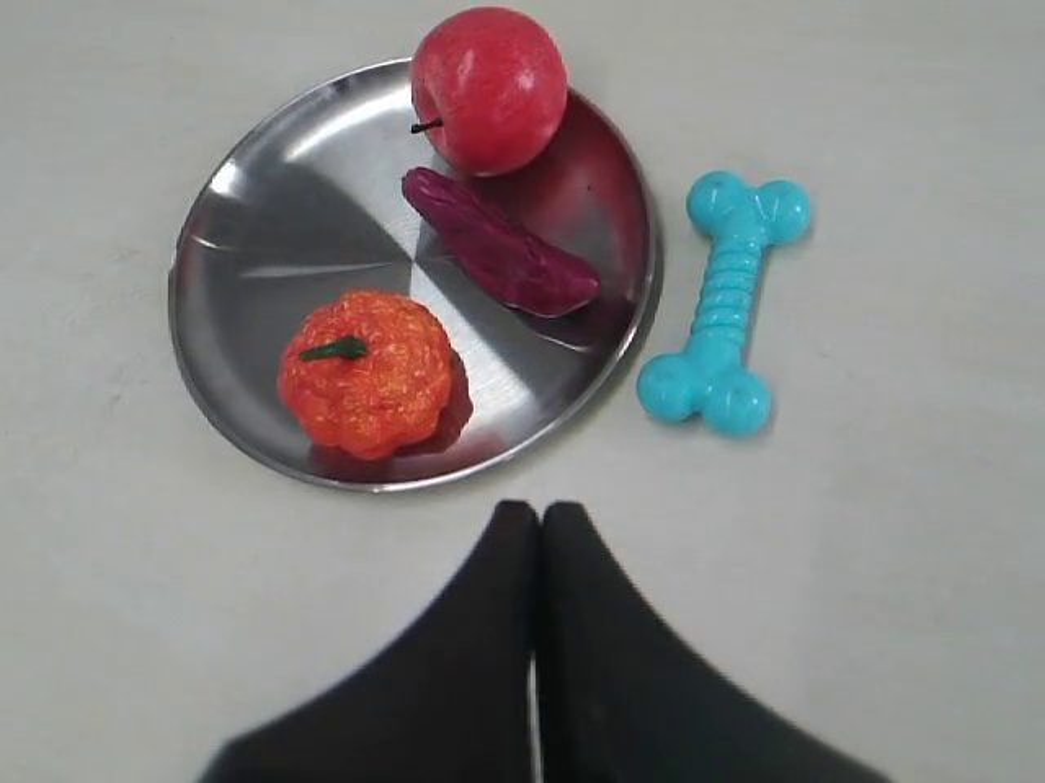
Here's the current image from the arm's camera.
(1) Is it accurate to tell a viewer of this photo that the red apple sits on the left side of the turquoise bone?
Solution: Yes.
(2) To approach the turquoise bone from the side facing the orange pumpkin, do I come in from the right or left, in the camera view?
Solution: Left.
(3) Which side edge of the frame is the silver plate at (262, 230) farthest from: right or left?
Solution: Right.
